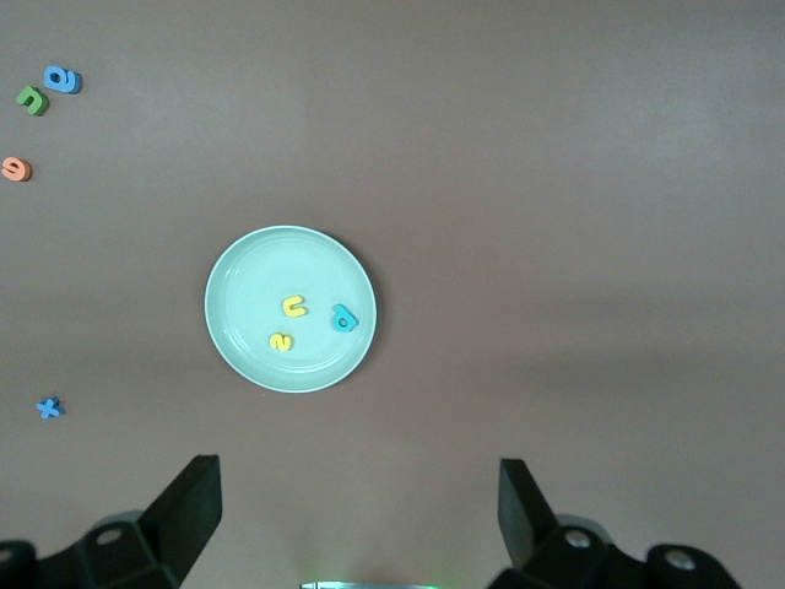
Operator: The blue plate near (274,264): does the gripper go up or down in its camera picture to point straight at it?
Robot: up
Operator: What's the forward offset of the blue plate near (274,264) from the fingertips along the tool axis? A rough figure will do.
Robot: 40 centimeters
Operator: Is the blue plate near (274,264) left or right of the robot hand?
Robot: left
